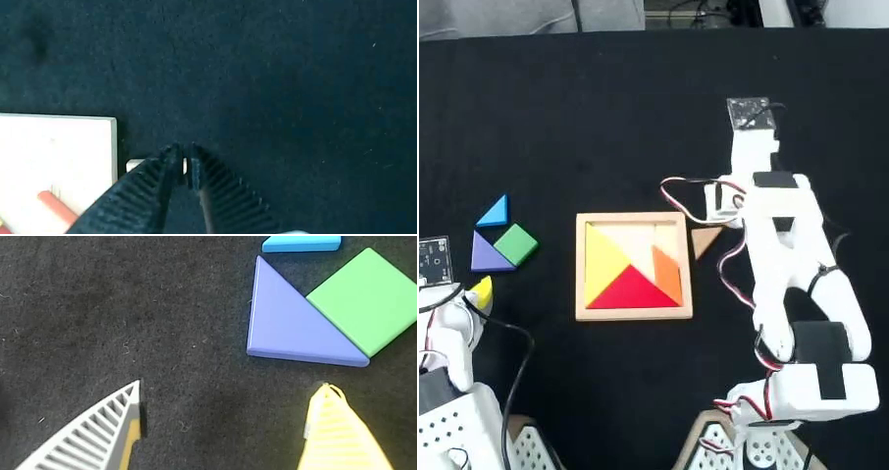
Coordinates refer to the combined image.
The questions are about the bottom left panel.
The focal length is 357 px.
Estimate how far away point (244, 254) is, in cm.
17.5
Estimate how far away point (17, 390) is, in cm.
17.6
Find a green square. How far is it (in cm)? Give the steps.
Position in the image: (366, 298)
Edge pixels: (339, 270), (403, 331)
Size in pixels = √((403 - 339)² + (331 - 270)²) = 88 px
True size ≈ 3.5 cm
Depth = focal length × true size / size in pixels = 357 × 3.5 / 88 = 14.2 cm
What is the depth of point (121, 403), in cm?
11.2
